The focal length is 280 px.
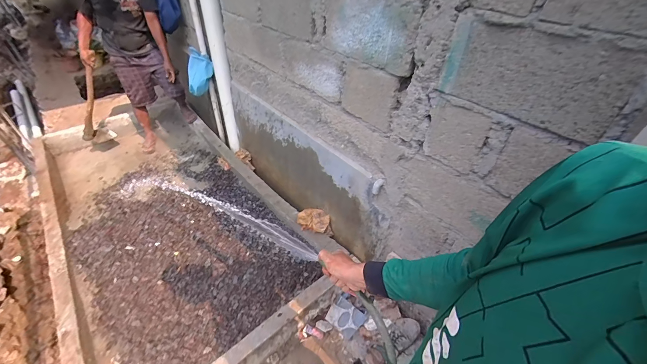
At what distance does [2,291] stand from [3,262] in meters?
0.269

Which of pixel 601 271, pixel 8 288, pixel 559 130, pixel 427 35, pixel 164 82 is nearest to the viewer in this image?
pixel 601 271

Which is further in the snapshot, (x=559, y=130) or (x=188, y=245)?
(x=188, y=245)

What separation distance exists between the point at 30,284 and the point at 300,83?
2121mm

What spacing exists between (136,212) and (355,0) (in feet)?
5.843

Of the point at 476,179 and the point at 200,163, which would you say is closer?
the point at 476,179

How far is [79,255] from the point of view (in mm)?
1533

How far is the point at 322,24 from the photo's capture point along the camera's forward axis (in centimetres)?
112.5

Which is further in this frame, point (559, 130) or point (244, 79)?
point (244, 79)

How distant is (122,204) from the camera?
1884 millimetres

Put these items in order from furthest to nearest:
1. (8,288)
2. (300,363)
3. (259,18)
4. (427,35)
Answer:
(8,288)
(259,18)
(300,363)
(427,35)

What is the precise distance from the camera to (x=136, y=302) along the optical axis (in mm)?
1386

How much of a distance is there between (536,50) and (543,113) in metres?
0.150

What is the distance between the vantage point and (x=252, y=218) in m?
0.825

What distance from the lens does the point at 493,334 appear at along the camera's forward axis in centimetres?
22.5

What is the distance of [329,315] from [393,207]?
674 millimetres

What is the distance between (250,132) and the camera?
6.766 feet

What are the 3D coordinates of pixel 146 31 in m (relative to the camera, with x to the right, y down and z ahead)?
(-1.395, -1.191, 2.214)

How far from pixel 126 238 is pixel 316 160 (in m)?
1.224

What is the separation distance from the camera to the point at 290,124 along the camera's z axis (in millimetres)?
1549

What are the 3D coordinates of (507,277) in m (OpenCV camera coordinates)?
(0.158, 0.082, 0.240)

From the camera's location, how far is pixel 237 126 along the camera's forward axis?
2171 millimetres

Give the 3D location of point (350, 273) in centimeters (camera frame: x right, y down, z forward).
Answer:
(5.9, 19.7, 60.2)
